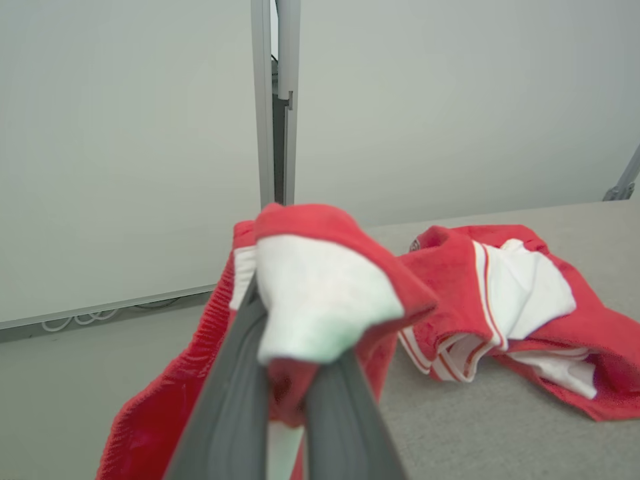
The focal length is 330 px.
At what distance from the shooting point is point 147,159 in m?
0.55

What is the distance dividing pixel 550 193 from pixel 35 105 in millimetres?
1225

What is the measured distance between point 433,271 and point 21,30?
605mm

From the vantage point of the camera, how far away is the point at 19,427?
0.53 meters

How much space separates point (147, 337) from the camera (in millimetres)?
715

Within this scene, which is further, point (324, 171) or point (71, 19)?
point (324, 171)

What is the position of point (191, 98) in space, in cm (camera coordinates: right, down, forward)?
(-21.6, -23.7, 52.2)

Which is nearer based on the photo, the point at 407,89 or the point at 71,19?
the point at 71,19

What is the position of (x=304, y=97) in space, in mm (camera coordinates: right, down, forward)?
(-29, -262, 591)

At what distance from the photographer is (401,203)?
818mm

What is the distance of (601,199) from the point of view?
3.568ft

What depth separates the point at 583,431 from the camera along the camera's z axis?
0.797 ft

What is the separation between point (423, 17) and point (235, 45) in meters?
0.34

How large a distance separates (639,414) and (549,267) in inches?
4.84

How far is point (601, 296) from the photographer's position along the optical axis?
0.36 metres

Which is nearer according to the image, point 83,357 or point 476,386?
point 476,386

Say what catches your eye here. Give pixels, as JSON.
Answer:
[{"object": "waistband", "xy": [320, 286]}]

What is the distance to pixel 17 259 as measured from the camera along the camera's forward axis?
0.56 meters
